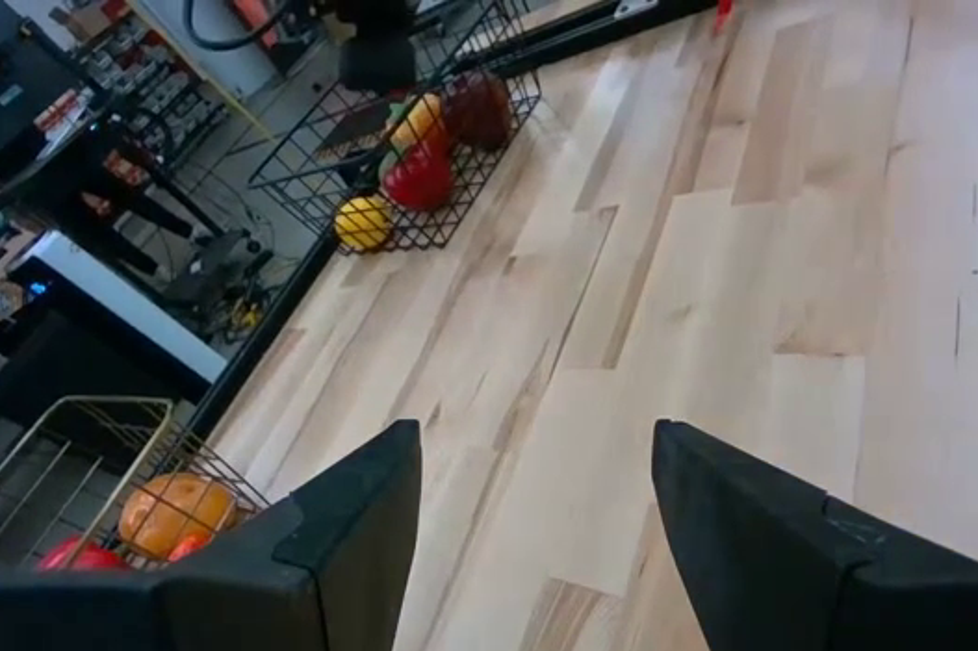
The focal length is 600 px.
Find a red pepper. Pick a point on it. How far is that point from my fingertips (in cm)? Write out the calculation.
Where the fingertips would meet: at (540, 444), depth ≈ 11.0 cm
Red pepper: at (418, 178), depth ≈ 59.3 cm
Ahead = object depth − fingertip depth = 59.3 − 11.0 = 48.3 cm
Right of the fingertips ≈ -7.5 cm
Down from the fingertips ≈ -17.8 cm
Total distance = √(ahead² + right² + down²) = √(48.3² + (-7.5)² + (-17.8)²) = 52.0 cm
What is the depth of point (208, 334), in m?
3.07
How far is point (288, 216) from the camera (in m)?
3.58
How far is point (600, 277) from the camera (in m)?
0.43
